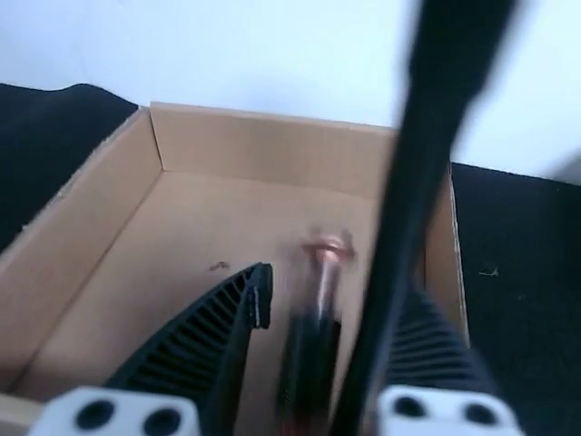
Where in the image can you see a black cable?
(427, 137)

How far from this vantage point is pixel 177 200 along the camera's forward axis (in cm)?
19.6

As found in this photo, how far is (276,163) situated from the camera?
0.197 metres

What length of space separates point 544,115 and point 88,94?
261 mm

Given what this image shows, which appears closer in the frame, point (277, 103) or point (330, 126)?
point (330, 126)

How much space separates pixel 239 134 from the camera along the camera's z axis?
19.1 cm

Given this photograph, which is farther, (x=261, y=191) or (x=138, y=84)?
(x=138, y=84)

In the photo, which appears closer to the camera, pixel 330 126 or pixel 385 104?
pixel 330 126

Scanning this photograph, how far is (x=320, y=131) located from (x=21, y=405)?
0.461 feet

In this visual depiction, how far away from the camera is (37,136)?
0.237 m

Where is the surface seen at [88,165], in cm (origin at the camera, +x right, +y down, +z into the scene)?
(-8.4, -2.1, 16.4)

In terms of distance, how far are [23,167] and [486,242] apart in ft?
0.770

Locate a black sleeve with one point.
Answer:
[313,317]

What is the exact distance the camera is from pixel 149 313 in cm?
15.2

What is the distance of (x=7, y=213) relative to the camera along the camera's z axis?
0.195 meters

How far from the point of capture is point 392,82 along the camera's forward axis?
0.670 ft

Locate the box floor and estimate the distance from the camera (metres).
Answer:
[199,264], 0.168 metres

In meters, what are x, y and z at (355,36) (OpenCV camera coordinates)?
(0.026, -0.086, 0.195)

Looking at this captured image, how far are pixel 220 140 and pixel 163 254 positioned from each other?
2.38 inches

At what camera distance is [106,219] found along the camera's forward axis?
0.175m
